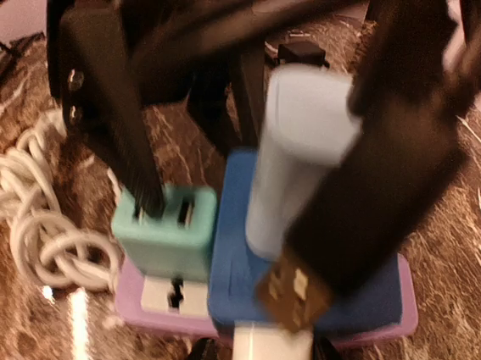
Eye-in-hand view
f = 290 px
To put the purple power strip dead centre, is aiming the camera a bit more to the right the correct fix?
no

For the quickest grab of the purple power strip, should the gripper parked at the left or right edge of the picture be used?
left

